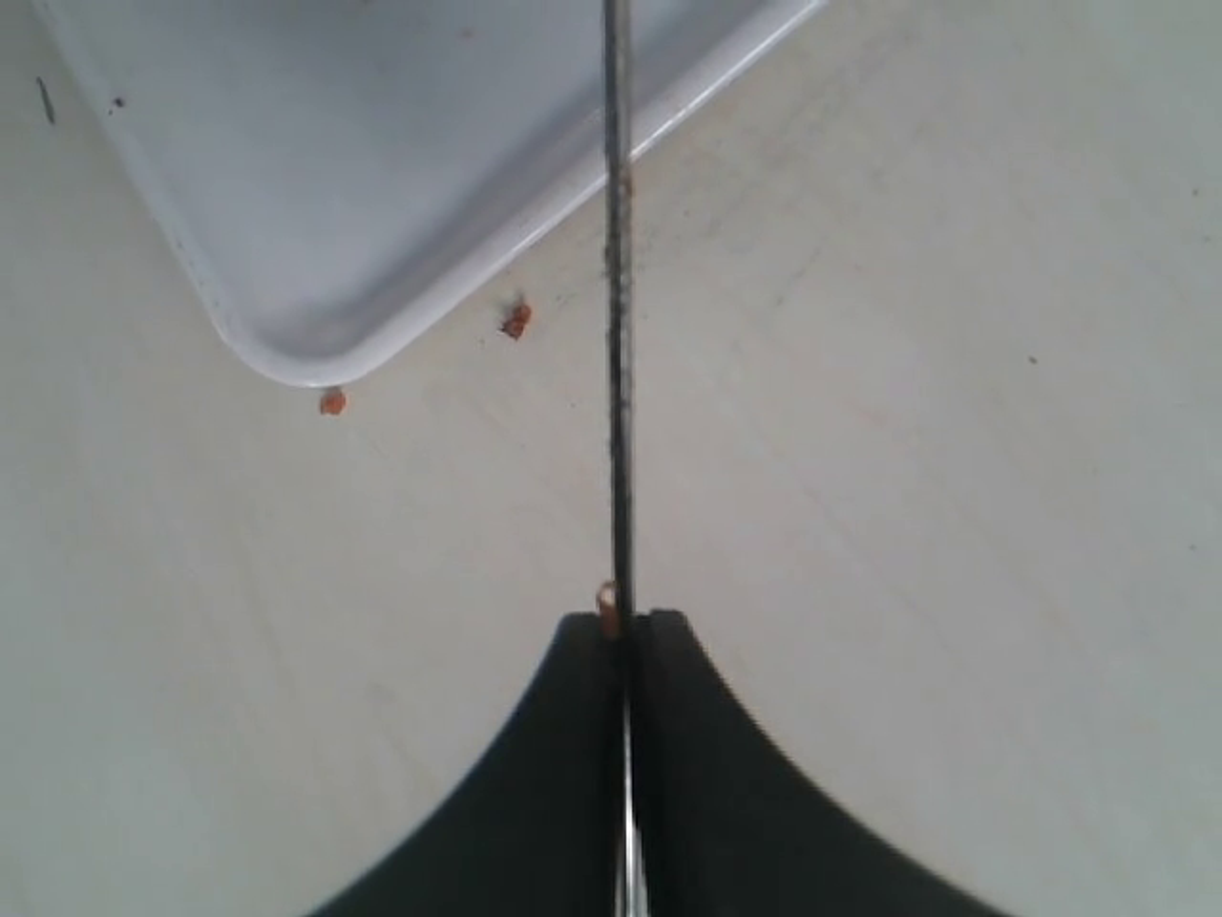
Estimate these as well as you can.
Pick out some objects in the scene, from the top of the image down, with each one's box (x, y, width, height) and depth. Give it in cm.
1. white plastic tray: [34, 0, 785, 386], 22.9 cm
2. reddish-brown crumb: [500, 298, 33, 42], 21.5 cm
3. reddish-brown crumb: [319, 388, 29, 28], 23.0 cm

